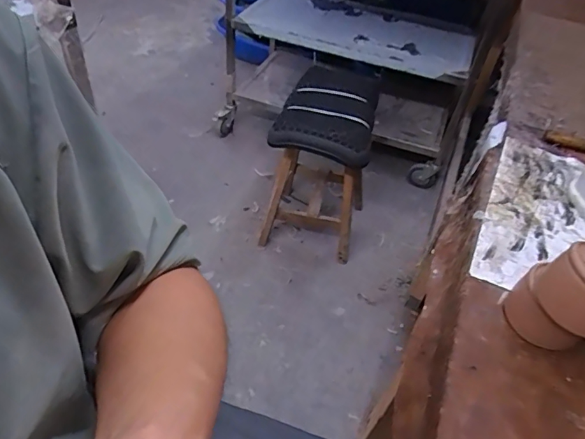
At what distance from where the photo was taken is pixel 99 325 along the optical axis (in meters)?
0.28

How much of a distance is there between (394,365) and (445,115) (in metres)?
1.05

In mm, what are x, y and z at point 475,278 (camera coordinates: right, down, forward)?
(192, 62, 468)

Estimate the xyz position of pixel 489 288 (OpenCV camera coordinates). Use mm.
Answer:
(203, 71, 461)

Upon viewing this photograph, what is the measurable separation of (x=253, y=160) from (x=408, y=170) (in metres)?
0.60

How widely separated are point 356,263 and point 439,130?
0.71 m

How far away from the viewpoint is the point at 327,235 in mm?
1438

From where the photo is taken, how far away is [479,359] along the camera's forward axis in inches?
15.73

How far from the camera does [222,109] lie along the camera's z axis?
5.984 feet

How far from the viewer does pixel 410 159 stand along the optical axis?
1.67 meters

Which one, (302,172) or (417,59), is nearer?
(417,59)

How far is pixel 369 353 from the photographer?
1152mm

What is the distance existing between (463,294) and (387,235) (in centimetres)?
106.7

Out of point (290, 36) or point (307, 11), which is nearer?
point (290, 36)

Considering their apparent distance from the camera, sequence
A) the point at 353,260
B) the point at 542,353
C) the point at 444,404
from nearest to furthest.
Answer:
the point at 444,404
the point at 542,353
the point at 353,260

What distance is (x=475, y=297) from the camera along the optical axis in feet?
1.48

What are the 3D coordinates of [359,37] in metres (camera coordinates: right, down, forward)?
(0.237, -0.639, 1.574)

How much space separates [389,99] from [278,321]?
1.14 m

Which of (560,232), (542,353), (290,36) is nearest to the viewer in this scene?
(542,353)

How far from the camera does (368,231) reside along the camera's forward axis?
1.49m

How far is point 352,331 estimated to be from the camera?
1.20 m

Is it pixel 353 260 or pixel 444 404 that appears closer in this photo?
pixel 444 404

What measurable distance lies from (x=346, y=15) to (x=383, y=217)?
0.82 metres
